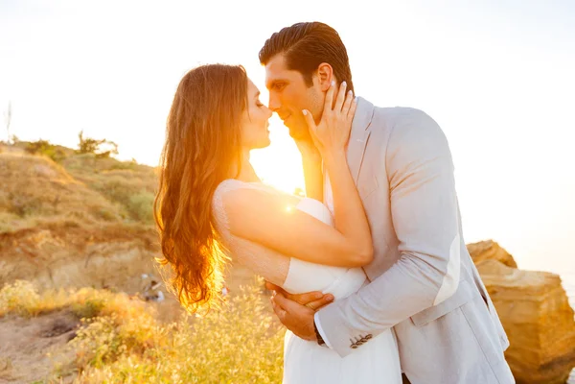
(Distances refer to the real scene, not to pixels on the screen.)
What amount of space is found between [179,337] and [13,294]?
6711mm

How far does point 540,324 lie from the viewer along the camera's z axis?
287 inches

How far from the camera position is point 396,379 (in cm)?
194

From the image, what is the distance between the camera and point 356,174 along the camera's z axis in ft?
6.68

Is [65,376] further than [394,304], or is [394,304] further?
[65,376]

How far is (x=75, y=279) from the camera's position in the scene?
14102 mm

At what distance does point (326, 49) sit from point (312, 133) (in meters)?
0.60

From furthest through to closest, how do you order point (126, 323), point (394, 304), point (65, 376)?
point (126, 323), point (65, 376), point (394, 304)

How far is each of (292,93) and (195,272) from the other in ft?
3.70

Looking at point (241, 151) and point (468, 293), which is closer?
point (468, 293)

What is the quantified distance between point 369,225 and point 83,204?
20.0 metres

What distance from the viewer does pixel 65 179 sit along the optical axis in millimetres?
23281

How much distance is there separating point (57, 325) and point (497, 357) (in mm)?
8429

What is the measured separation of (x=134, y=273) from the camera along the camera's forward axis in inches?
596

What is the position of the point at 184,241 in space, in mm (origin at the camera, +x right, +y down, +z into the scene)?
(-500, 240, 2221)

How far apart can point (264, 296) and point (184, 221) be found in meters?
11.4

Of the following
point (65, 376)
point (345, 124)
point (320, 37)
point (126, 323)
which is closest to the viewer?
point (345, 124)

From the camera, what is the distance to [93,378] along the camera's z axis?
4797 mm

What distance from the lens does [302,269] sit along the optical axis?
199 centimetres

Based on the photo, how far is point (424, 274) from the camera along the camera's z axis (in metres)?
1.72

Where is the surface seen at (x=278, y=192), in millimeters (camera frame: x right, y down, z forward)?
(-42, 2, 2129)

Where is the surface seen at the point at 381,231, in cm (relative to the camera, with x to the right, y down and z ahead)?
(41, 17, 196)

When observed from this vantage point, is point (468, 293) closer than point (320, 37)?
Yes
